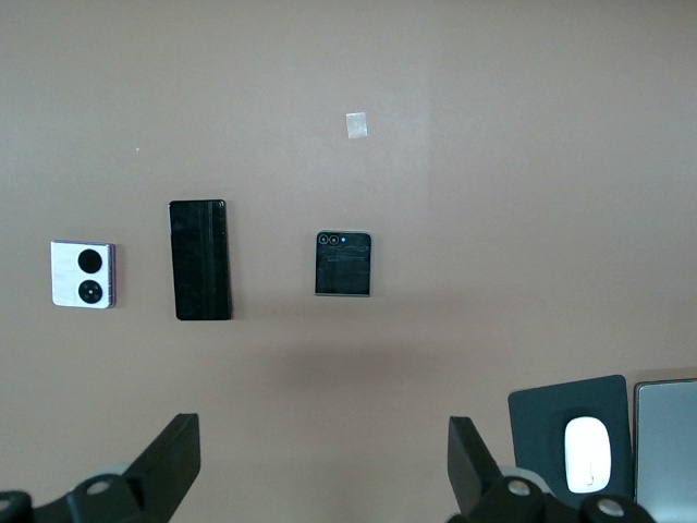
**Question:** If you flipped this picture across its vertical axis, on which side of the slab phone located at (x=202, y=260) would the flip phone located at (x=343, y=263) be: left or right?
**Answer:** left

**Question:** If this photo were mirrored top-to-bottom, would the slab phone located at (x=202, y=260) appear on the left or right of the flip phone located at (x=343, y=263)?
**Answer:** left

